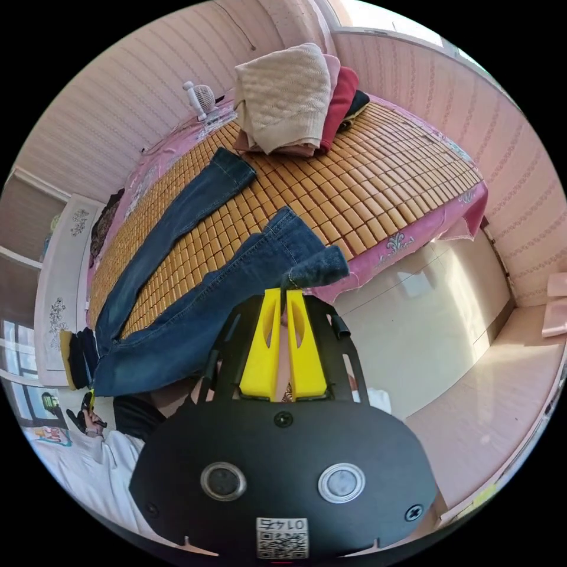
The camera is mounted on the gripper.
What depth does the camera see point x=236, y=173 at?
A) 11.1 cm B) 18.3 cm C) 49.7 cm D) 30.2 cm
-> D) 30.2 cm
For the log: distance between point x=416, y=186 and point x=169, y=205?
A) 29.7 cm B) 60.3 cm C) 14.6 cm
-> B) 60.3 cm
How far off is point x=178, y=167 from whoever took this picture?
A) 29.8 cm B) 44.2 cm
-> B) 44.2 cm
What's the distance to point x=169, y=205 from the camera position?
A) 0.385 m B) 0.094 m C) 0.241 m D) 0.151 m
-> A) 0.385 m
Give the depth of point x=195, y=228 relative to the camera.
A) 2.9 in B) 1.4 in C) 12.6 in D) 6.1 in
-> C) 12.6 in
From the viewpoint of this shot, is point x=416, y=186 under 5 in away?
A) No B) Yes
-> A) No
